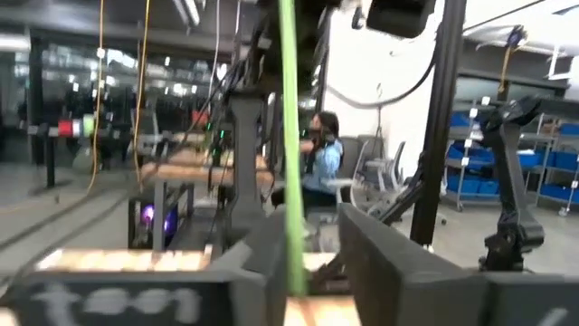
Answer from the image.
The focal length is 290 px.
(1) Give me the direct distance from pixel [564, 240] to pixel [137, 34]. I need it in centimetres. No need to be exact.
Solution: 611 cm
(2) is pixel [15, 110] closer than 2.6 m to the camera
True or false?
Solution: false
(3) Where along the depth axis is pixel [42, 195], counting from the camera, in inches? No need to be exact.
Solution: 135 in
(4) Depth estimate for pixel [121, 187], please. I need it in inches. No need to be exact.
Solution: 157 in
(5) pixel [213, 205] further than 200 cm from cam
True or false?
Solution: true
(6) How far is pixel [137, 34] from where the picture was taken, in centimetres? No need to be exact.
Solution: 401 cm
